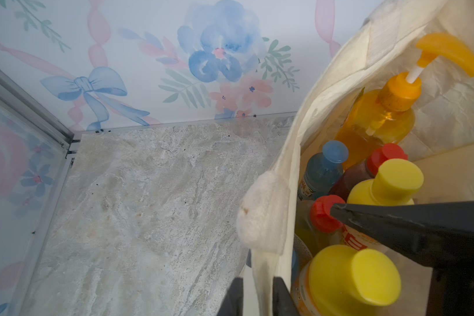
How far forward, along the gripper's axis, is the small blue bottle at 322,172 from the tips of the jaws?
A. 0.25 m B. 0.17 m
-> B. 0.17 m
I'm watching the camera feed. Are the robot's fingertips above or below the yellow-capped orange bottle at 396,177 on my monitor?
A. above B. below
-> B. below
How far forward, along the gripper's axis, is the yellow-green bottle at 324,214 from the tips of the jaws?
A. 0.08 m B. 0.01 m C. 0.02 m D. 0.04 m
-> A. 0.08 m
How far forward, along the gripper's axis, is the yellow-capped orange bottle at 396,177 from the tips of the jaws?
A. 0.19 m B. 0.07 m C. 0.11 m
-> B. 0.07 m
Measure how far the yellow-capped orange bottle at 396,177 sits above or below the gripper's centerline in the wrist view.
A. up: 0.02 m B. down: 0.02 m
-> A. up: 0.02 m
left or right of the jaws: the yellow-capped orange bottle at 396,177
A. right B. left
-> A. right
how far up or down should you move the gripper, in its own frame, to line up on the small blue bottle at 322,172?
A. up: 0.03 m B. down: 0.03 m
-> B. down: 0.03 m
